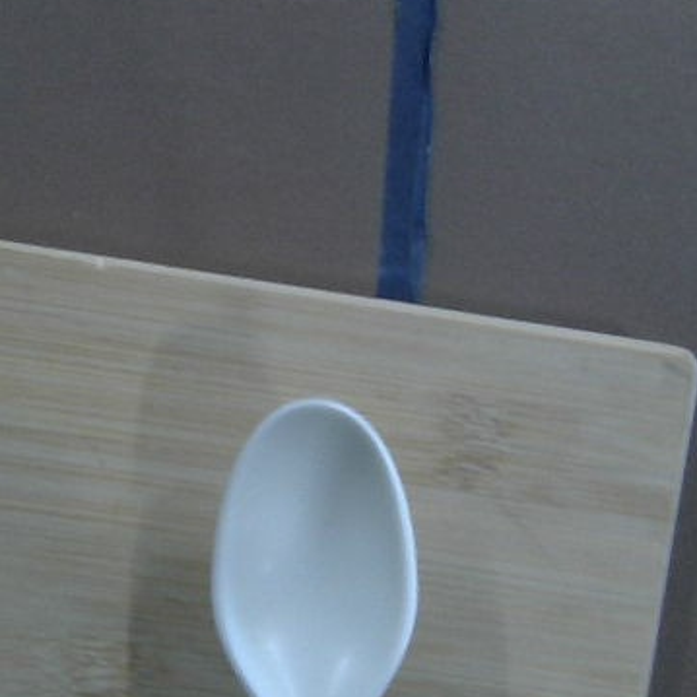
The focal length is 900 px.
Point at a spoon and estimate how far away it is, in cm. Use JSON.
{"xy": [313, 564], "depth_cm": 15.7}
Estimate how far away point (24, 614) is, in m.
0.176
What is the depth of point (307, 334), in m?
0.177
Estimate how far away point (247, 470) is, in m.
0.162
